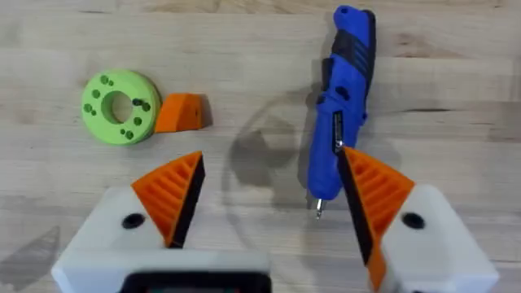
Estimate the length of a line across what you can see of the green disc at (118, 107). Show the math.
Physical size ≈ 8.7 cm
Edge pixels: (108, 142), (130, 71)
Apparent size = √((130 - 108)² + (142 - 71)²) = 74 px
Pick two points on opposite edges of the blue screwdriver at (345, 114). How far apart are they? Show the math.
Physical size ≈ 5.1 cm
Edge pixels: (317, 110), (365, 117)
Apparent size = √((365 - 317)² + (117 - 110)²) = 49 px
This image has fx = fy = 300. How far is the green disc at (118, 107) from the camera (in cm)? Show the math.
Depth = focal length · physical size / apparent size = 300 · 8.7 / 74 = 35.3 cm
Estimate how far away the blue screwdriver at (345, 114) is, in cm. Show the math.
Depth = focal length · physical size / apparent size = 300 · 5.1 / 49 = 31.2 cm
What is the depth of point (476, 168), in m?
0.34
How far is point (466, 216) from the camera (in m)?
0.35
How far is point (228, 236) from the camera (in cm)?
36.6
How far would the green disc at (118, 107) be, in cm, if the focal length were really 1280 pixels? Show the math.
Depth = focal length · physical size / apparent size = 1280 · 8.7 / 74 = 150.5 cm
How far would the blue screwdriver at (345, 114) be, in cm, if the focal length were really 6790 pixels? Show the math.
Depth = focal length · physical size / apparent size = 6790 · 5.1 / 49 = 706.7 cm
